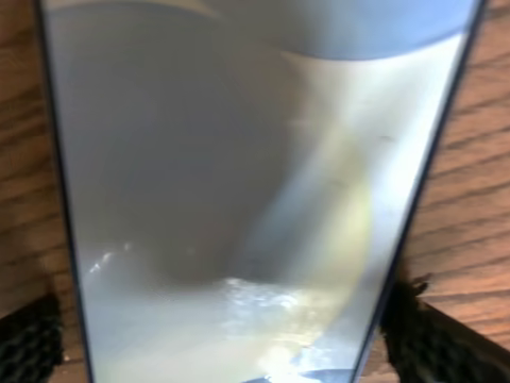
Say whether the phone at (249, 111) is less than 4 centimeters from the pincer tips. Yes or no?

No.

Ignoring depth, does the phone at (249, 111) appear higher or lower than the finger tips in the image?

Higher.

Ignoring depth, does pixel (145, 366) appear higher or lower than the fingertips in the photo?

Lower.

